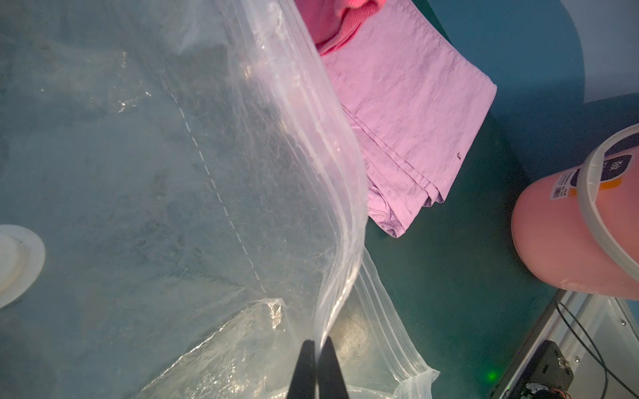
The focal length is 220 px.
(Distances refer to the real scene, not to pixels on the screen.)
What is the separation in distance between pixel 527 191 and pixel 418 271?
22.7 centimetres

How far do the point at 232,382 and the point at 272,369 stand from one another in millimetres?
39

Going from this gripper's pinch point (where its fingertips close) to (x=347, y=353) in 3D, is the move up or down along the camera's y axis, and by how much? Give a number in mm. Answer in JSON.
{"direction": "down", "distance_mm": 109}

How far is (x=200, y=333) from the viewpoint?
220 millimetres

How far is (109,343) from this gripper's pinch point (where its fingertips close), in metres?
0.221

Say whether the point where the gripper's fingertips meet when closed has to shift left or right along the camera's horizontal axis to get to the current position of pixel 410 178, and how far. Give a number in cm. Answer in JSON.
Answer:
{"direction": "right", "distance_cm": 12.0}

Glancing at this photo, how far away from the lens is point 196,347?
0.714 ft

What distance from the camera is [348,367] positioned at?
0.839ft

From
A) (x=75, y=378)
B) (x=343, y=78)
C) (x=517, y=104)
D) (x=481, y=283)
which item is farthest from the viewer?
(x=517, y=104)

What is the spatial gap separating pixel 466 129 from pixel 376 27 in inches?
7.30

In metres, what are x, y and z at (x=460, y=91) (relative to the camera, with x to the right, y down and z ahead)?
(0.213, -0.159, 0.331)

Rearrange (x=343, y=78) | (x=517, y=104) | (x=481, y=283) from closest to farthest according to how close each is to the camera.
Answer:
(x=343, y=78)
(x=481, y=283)
(x=517, y=104)

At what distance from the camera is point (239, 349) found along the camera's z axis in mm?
228

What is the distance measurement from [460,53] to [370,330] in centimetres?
39.8

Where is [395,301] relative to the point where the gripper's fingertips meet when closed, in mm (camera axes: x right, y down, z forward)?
(100, 64, 191)

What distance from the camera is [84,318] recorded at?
19.5cm

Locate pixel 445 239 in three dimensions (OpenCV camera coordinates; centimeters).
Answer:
(18.4, 4.4, 31.9)

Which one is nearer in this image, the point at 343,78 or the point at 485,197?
the point at 343,78

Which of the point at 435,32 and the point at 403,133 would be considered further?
the point at 435,32

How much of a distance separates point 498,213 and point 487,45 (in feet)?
0.850

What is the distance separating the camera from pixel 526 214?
13.09 inches

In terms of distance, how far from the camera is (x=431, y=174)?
295 mm

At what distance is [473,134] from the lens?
1.084 ft

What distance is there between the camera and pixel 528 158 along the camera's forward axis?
387 mm

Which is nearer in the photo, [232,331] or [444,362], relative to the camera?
[232,331]

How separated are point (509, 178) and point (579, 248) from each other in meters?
0.134

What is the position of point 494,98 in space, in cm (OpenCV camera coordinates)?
(30.4, -17.2, 38.3)
